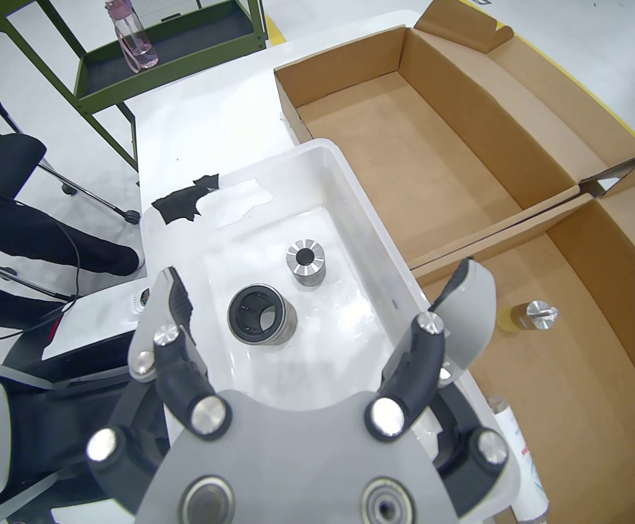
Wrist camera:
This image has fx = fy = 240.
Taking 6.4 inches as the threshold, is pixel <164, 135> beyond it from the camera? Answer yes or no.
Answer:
Yes
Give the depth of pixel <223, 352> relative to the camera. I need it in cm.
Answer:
Depth: 26.2 centimeters.
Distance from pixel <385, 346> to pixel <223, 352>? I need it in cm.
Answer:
Around 17.5 centimeters.
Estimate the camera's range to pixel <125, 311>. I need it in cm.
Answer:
I'd estimate 51.5 centimeters.
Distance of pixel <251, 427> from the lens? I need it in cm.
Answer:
Depth: 5.6 centimeters.
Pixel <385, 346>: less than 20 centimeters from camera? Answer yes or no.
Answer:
No
